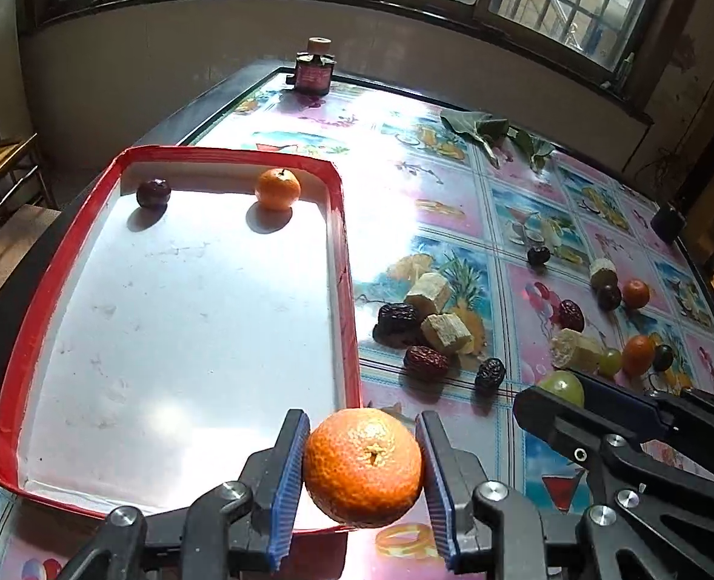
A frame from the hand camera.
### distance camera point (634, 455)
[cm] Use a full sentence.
The camera sees point (634, 455) at a depth of 9 cm.

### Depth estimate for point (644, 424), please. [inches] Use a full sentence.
Along the camera's viewing axis, point (644, 424) is 4 in out.

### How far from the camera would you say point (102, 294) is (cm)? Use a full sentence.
In this image, the depth of point (102, 294) is roughly 22 cm.

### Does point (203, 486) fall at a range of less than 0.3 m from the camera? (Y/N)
Y

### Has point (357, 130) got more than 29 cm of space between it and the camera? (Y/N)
Y

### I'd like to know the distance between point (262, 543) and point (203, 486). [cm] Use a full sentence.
The actual distance between point (262, 543) and point (203, 486) is close to 13 cm.

